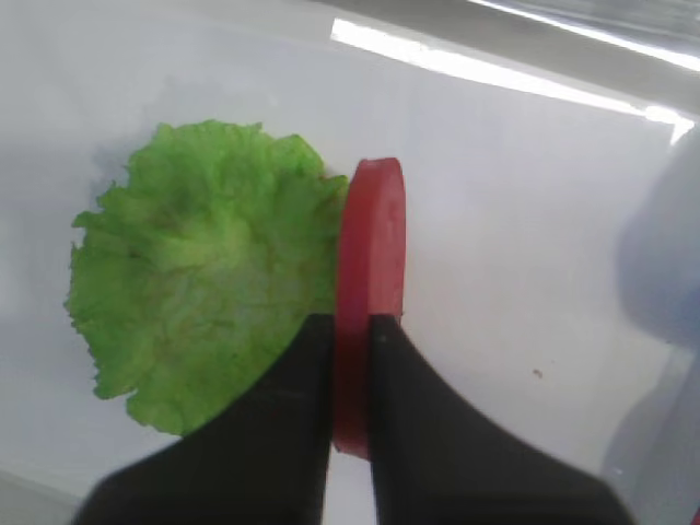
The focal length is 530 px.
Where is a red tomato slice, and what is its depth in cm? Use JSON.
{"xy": [369, 273], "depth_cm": 11.3}
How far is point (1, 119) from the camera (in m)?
0.220
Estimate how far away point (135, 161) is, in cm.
21.7
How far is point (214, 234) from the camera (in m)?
0.220
